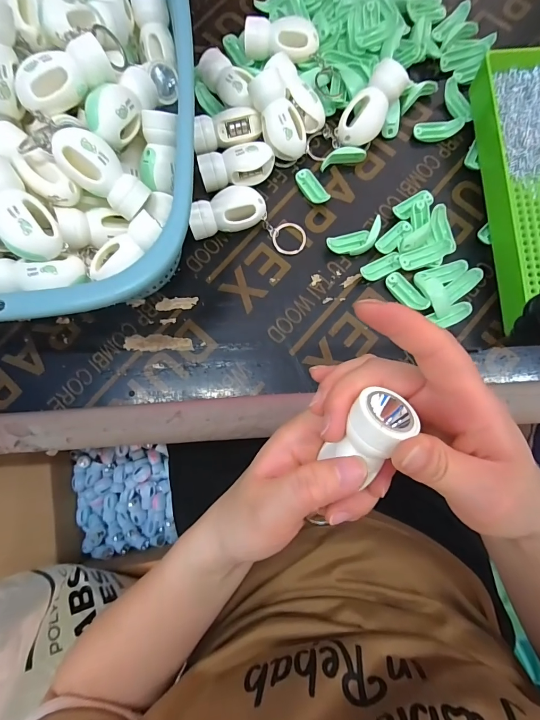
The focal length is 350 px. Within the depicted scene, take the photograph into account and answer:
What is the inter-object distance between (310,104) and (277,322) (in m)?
0.194

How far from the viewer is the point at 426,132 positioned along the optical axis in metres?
0.323

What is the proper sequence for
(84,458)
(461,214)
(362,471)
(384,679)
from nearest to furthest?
1. (362,471)
2. (384,679)
3. (461,214)
4. (84,458)

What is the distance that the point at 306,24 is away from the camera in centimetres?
31.2

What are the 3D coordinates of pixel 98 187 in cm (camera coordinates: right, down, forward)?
(-12.5, -12.5, 25.6)

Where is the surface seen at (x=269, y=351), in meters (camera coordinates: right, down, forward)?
(0.000, -0.007, 0.301)

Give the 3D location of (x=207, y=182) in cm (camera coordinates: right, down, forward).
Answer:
(-5.5, -15.4, 30.6)

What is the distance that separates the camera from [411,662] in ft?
0.791

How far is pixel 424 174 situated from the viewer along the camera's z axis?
32.2cm

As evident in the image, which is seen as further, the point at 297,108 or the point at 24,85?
the point at 297,108

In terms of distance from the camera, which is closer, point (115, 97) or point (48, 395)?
point (115, 97)

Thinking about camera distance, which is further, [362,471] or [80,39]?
[80,39]

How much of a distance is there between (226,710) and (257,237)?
1.122 feet

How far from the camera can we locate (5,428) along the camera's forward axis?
285 millimetres

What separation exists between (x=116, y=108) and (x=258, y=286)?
0.163 m

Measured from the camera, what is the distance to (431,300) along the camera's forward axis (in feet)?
0.956

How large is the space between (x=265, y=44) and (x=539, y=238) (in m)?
0.297

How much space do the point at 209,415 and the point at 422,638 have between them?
9.22 inches

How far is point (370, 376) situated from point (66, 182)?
0.249 metres

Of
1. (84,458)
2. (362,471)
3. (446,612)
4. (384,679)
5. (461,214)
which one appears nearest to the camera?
(362,471)

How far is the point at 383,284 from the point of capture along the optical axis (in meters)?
0.306

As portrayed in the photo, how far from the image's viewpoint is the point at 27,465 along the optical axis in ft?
2.588

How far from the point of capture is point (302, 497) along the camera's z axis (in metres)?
0.156
